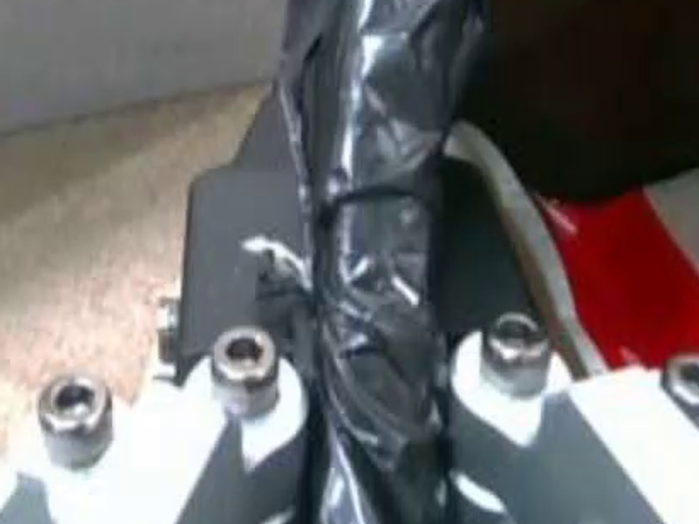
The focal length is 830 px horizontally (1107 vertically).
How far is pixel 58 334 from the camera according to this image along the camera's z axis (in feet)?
1.605

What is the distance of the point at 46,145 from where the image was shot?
0.572 meters

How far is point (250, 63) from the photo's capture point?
0.619m

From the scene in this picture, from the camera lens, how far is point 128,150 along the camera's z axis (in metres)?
0.575

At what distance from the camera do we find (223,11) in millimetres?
577

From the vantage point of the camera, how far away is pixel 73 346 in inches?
19.14

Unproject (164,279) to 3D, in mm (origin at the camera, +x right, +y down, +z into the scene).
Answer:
(-120, 9, 524)

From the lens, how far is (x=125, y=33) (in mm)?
553

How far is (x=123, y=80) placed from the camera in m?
0.577

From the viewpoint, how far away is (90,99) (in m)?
0.577
